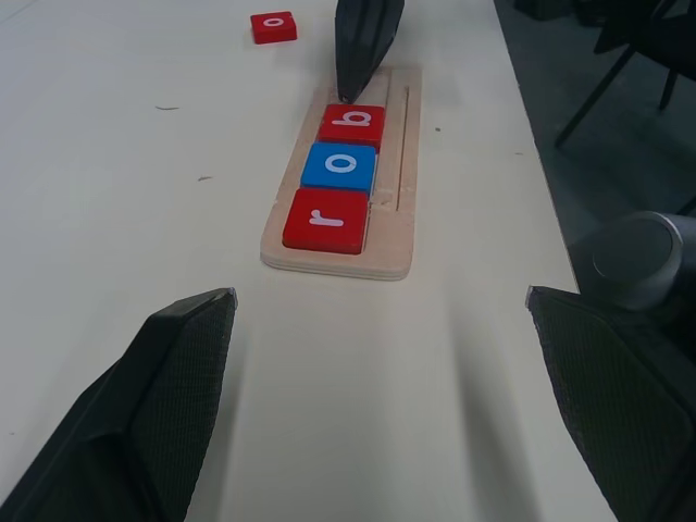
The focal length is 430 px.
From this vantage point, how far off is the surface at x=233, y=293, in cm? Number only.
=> 10.5
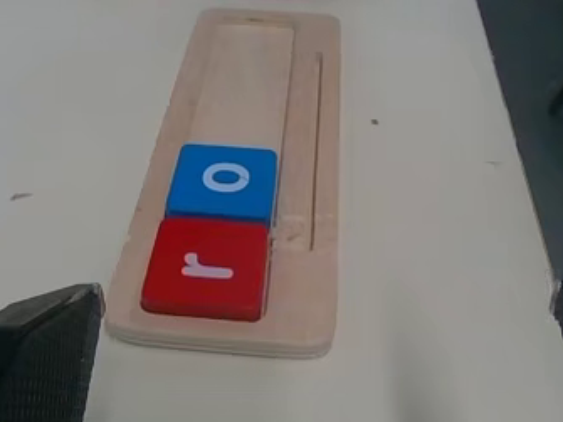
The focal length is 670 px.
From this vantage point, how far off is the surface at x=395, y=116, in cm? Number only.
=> 26.1
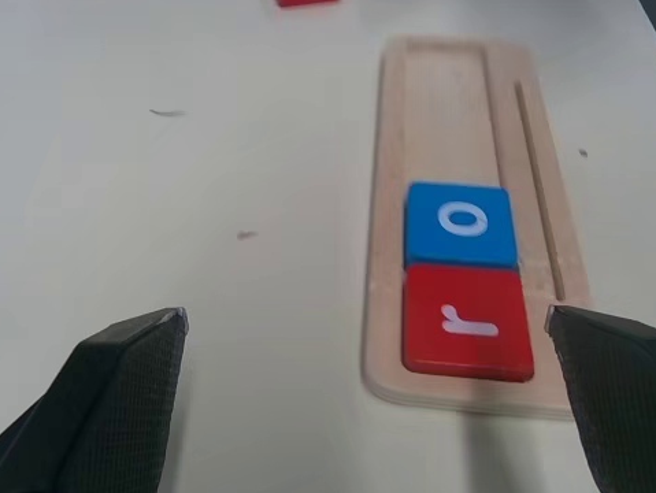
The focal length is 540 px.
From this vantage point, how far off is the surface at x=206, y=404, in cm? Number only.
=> 14.3
